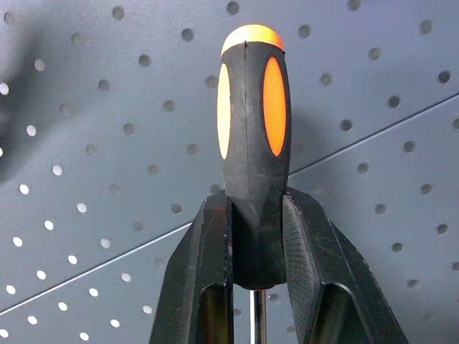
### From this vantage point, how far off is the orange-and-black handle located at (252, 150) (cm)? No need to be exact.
8 centimetres

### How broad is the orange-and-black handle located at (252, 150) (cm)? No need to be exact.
2 centimetres

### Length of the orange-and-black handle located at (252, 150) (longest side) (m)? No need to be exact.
0.08 metres

